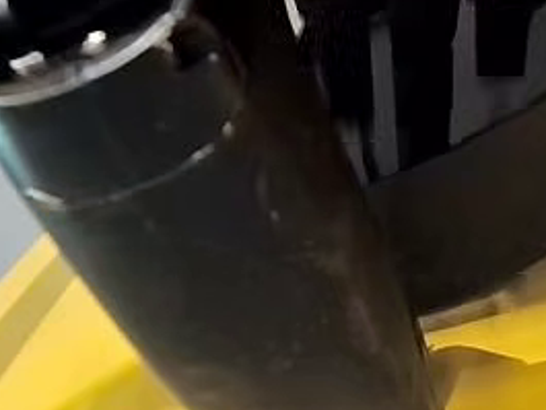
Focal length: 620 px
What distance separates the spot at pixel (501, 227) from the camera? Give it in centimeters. 9.4 cm
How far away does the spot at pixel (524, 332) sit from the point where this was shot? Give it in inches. 4.2 in
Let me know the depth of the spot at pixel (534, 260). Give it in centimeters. 9.7 cm
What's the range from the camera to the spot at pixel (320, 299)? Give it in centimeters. 6.3 cm
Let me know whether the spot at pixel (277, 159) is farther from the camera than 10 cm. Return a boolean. false
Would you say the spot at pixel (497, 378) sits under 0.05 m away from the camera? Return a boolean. false
